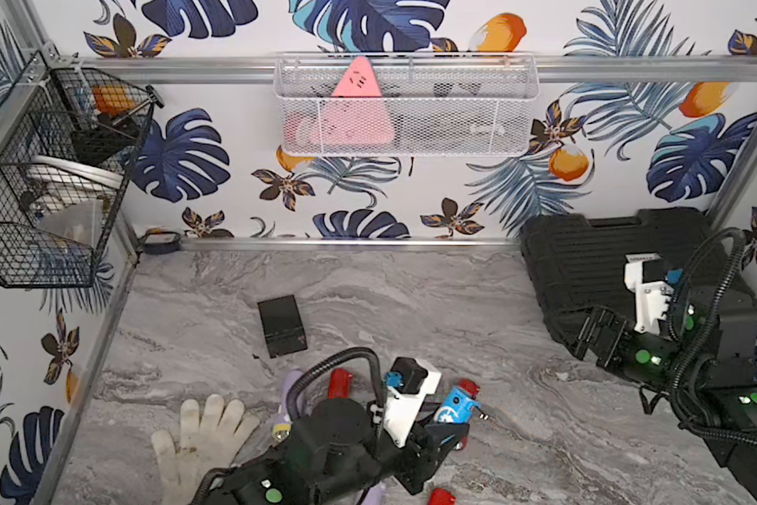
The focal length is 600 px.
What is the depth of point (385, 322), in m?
1.120
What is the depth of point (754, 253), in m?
1.099
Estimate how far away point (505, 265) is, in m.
1.213
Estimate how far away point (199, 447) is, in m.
0.951
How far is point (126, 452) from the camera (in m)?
0.956
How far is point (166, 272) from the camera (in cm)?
120.5
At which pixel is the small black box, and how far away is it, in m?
(280, 318), 1.074 m
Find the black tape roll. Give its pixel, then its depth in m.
(155, 240), 1.247 m
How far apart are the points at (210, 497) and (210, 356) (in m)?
0.552
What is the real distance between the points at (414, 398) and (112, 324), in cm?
78.3
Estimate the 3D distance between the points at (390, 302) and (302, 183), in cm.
29.3
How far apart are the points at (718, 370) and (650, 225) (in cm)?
66.2
